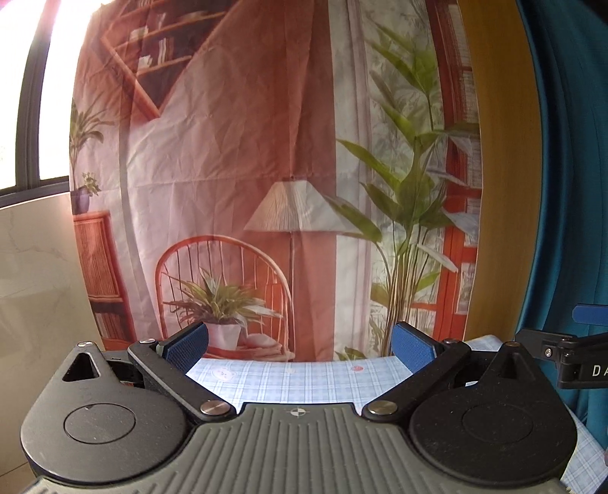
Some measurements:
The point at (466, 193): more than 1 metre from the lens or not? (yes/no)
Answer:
no
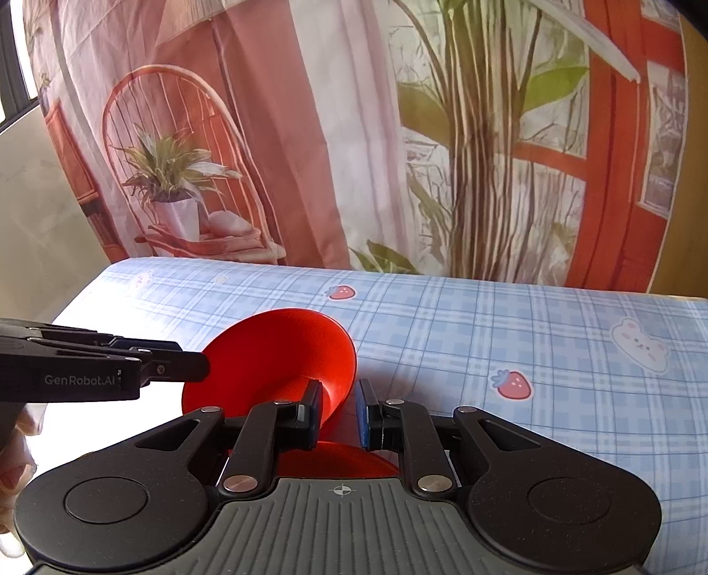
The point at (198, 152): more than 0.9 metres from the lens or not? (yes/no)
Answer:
no
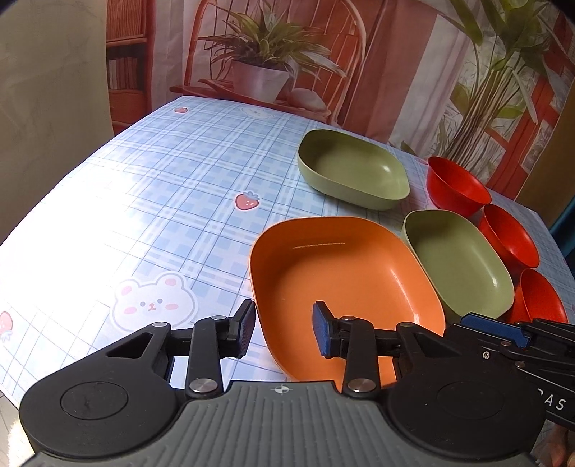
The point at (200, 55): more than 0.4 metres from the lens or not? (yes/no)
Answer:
yes
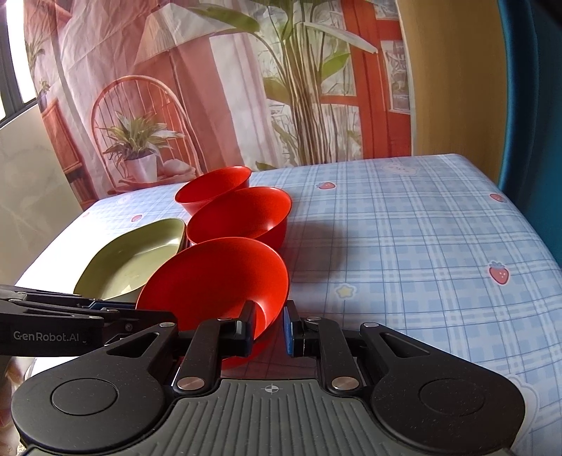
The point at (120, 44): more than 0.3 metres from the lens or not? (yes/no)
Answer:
yes
